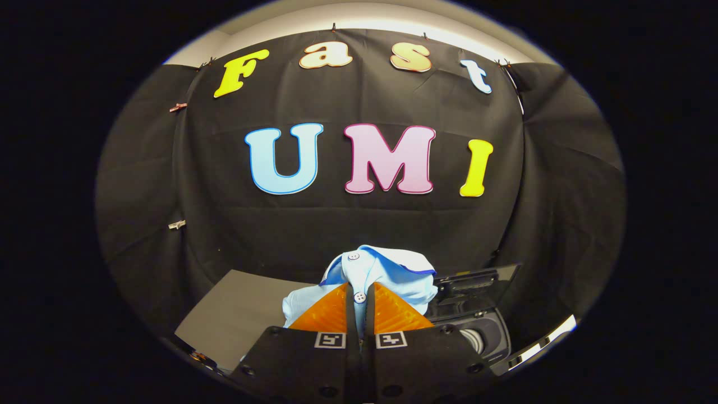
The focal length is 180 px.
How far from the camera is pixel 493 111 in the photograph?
578 mm

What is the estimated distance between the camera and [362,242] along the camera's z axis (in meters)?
0.785

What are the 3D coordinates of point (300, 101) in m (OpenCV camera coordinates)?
(-0.249, -0.458, 0.561)

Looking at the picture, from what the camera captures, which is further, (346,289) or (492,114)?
(492,114)

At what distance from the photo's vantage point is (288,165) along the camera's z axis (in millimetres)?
648

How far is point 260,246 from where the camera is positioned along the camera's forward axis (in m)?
0.760

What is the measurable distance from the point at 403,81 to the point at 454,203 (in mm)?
646

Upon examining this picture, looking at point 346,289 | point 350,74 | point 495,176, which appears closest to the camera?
point 346,289

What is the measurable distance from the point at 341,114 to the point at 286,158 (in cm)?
28.8

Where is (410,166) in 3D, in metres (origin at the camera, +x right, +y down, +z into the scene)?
(0.181, -0.168, 0.680)

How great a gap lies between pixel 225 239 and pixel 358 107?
0.982 metres

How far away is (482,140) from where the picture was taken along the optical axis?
636 millimetres

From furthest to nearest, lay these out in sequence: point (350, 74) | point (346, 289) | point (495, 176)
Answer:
point (495, 176) > point (350, 74) > point (346, 289)

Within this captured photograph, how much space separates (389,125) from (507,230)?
0.904 m

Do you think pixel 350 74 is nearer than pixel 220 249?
Yes

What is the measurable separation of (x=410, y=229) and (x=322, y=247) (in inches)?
15.84

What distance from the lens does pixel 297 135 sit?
2.000 feet

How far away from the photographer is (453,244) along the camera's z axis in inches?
31.93

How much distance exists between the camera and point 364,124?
0.617 metres

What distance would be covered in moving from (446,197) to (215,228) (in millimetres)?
1170

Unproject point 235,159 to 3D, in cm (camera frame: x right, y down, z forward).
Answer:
(-55.8, -22.4, 60.9)

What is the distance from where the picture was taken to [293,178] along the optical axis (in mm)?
665
